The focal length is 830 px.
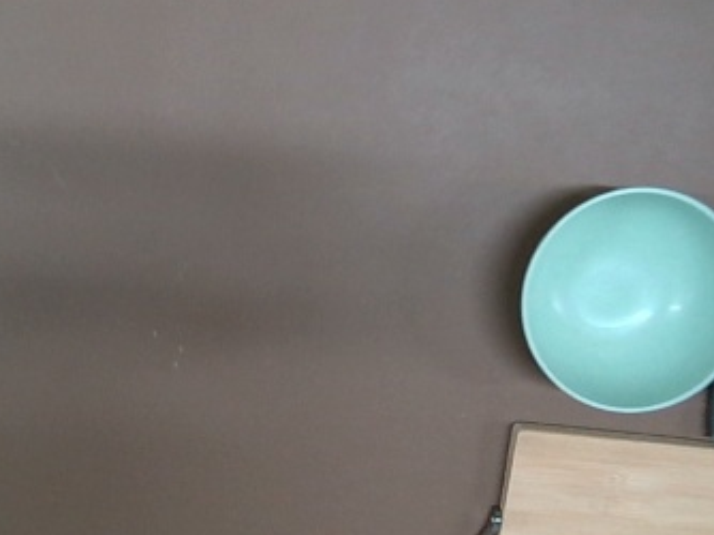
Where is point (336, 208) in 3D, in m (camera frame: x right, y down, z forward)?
(-0.013, -0.037, 0.522)

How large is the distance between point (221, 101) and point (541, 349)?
9.74 inches

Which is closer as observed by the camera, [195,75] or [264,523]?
[195,75]

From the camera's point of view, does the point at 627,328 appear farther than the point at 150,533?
No

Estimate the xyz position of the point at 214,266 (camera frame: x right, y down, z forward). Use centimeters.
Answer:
(-9.1, -0.1, 52.9)

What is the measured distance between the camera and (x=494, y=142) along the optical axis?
1.690 feet

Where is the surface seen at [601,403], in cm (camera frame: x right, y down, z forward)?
(14.5, 8.1, 49.3)

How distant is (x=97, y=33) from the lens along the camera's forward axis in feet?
1.653

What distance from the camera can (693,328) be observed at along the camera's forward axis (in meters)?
0.506

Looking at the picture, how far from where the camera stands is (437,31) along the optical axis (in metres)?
0.504

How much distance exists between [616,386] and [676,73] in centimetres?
19.5

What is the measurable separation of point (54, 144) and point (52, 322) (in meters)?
0.115

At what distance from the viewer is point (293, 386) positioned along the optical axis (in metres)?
0.542

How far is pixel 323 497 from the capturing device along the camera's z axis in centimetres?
55.5

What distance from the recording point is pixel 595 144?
0.515m

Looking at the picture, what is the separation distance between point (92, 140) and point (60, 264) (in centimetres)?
8.3

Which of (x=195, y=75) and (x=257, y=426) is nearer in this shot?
(x=195, y=75)

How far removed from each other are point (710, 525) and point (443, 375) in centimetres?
20.5

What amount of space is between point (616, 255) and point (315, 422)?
0.220 metres

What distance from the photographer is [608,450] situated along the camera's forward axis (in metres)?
0.541

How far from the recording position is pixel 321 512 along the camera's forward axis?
0.557m
